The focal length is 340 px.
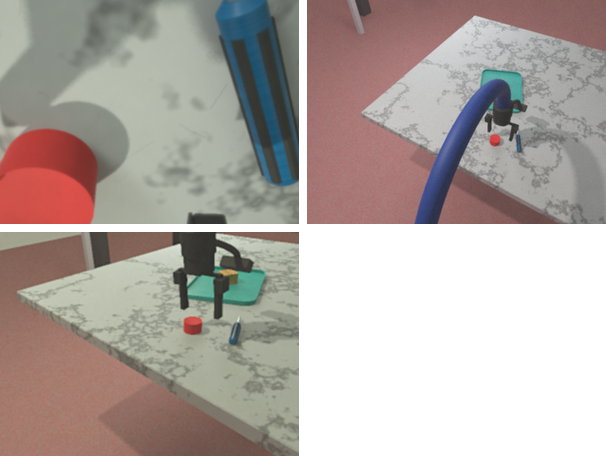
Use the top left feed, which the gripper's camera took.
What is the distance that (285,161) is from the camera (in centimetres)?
12.6

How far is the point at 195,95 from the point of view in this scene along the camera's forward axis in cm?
12.8

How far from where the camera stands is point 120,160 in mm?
141

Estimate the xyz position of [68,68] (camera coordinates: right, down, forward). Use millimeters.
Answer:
(-29, -15, 119)

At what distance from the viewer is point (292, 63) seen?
124mm

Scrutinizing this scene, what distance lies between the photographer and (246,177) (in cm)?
15.1

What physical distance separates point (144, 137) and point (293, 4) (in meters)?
0.070

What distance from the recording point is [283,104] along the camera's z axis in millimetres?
114

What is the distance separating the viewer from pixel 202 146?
14.0 centimetres

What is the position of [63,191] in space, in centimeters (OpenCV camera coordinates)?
(-3.0, 2.8, 11.6)

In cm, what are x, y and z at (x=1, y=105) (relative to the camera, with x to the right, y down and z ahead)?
(-5.5, -0.2, 12.4)

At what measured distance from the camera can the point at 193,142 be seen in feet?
0.455

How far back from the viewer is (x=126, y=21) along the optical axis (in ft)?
0.368
